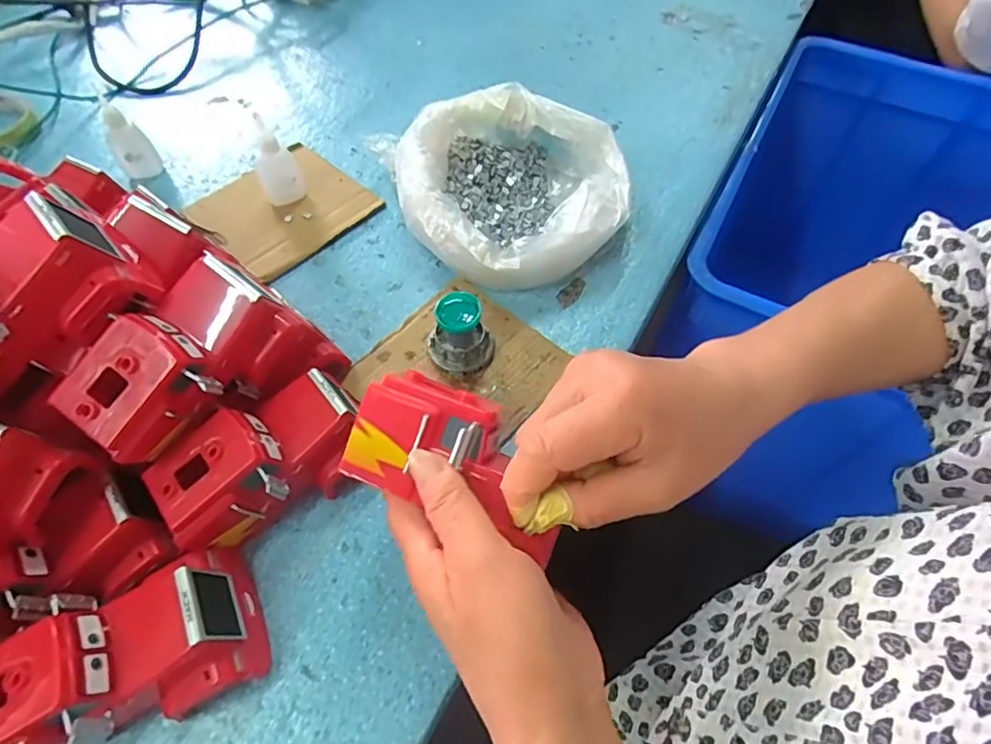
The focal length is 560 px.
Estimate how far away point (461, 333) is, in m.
0.376
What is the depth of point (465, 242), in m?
0.432
